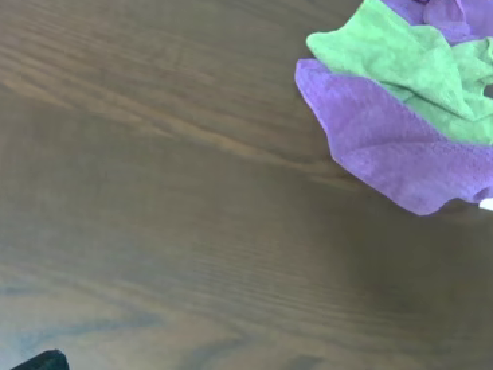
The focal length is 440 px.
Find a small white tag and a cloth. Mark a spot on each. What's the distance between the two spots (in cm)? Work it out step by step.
Small white tag: at (489, 203), depth ≈ 51.1 cm
Cloth: at (427, 170), depth ≈ 44.1 cm
Difference across the image ≈ 10.2 cm
Depth difference = 51.1 - 44.1 = 7.0 cm
Straight-line distance = sqrt(difference across the image^2 + depth difference^2) = sqrt(10.2^2 + 7.0^2) = 12.4 cm
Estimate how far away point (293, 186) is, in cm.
46.5
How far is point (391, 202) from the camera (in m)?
0.48
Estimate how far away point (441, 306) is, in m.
0.46
